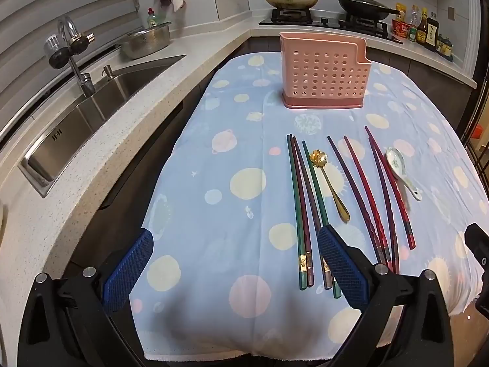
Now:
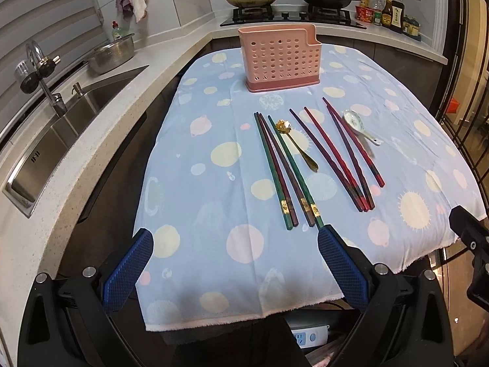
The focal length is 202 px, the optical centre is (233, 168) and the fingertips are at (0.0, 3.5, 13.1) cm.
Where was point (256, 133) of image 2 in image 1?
[286, 162]
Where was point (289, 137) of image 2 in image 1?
[323, 172]
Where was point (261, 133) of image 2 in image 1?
[291, 162]
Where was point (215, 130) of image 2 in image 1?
[240, 150]
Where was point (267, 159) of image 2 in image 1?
[293, 197]
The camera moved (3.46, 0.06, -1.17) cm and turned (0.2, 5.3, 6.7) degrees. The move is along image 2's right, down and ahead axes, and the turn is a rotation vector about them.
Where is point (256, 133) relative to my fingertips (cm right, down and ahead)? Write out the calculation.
Match in image 1: (286, 162)
Lens distortion: too large to triangulate
Depth by eye ≈ 35.0 cm
Right of the camera = (x − centre x) × depth ÷ focal length = (256 − 233) × 35.0 ÷ 202 = 4.0 cm
Down from the camera = (y − centre y) × depth ÷ focal length = (133 − 168) × 35.0 ÷ 202 = -6.1 cm
Offset = (right, down, depth) − fingertips = (4.0, -6.1, 35.0) − (0.0, 3.5, 13.1) = (4.0, -9.6, 21.9) cm
Between the fingers? no
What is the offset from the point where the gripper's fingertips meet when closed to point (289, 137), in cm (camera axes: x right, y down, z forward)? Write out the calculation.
Match in image 1: (323, 172)
Lens distortion: too large to triangulate
Depth by eye ≈ 33.4 cm
Right of the camera ≈ 9.6 cm
Down from the camera ≈ -5.4 cm
Offset = (right, down, depth) − fingertips = (9.6, -5.4, 33.4) − (0.0, 3.5, 13.1) = (9.6, -8.9, 20.3) cm
Between the fingers? no
